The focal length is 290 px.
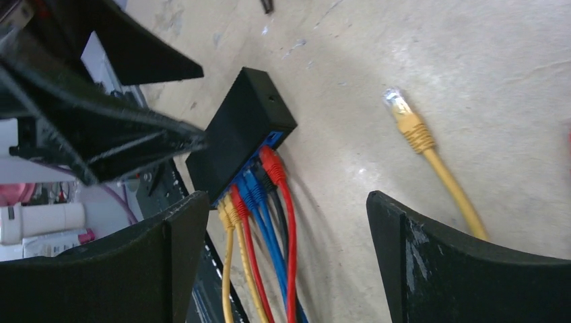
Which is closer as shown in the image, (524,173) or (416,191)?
(524,173)

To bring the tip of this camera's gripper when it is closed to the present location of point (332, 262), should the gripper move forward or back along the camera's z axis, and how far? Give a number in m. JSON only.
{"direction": "forward", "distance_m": 0.074}

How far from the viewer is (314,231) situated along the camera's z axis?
0.771 ft

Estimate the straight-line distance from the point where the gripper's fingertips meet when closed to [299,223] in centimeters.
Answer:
10.1

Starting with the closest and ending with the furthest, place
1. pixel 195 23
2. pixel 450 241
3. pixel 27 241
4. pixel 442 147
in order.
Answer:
pixel 450 241
pixel 442 147
pixel 195 23
pixel 27 241

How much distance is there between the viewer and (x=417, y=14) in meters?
0.176

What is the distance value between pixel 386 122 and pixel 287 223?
119 millimetres

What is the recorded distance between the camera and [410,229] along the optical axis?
9.8cm

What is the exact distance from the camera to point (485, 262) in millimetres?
61

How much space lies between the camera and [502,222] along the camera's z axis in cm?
14.8

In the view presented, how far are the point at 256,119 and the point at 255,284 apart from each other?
146mm

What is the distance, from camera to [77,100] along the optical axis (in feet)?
0.513

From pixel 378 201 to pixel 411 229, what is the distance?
0.114ft

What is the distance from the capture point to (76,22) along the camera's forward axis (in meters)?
0.209

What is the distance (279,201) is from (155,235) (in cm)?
16.6

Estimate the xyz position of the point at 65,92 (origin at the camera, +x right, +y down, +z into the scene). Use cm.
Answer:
(-11.8, -3.8, 15.1)

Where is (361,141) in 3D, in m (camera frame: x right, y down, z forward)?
(0.049, -0.017, 0.204)

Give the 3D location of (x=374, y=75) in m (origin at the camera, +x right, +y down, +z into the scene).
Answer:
(0.056, -0.061, 0.197)

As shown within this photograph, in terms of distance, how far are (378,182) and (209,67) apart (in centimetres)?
24.8

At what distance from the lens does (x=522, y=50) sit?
0.141 metres

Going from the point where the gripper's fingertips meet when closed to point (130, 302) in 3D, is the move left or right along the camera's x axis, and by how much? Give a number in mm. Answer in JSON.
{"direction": "left", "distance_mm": 40}

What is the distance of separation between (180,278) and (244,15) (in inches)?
10.61

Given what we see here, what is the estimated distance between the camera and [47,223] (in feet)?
2.309

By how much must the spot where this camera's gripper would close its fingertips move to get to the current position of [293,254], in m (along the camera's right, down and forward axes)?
(0.004, 0.043, 0.080)

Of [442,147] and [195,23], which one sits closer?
[442,147]

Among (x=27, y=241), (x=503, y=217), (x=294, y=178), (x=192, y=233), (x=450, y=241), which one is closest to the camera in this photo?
(x=450, y=241)

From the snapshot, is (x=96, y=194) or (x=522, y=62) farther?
(x=96, y=194)
